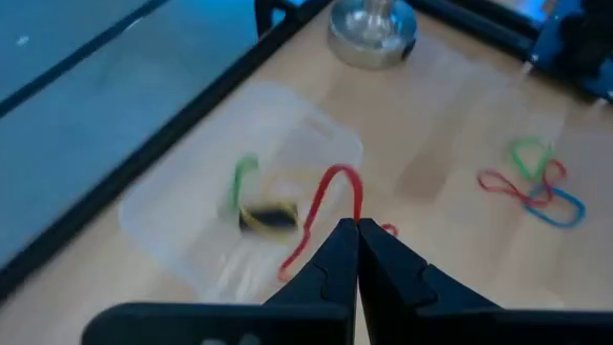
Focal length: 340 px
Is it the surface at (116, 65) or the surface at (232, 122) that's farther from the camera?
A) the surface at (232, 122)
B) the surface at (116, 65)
B
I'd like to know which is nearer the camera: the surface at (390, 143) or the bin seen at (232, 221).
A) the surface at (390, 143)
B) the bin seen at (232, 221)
B
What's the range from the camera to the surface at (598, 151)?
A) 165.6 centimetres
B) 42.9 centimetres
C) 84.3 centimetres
B
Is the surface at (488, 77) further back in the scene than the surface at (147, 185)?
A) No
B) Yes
B
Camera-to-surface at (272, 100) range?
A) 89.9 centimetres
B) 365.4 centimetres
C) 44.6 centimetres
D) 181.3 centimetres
C
